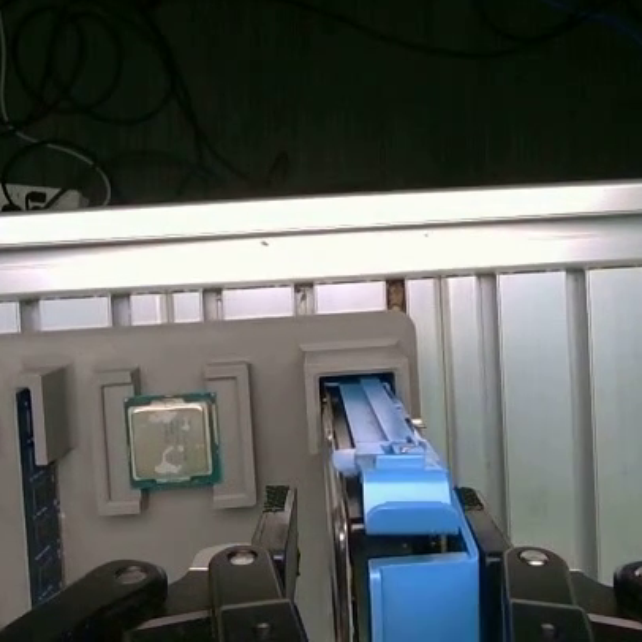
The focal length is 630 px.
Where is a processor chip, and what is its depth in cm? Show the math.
Position in the image: (171, 429)
Opposite edges: (169, 396), (175, 485)
Apparent size = sqrt((175 - 169)^2 + (485 - 396)^2) = 89 px
True size: about 3.7 cm
Depth = focal length * true size / apparent size = 630 * 3.7 / 89 = 26.2 cm
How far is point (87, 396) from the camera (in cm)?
26.0
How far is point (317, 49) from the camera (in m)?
1.107
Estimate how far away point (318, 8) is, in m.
1.105
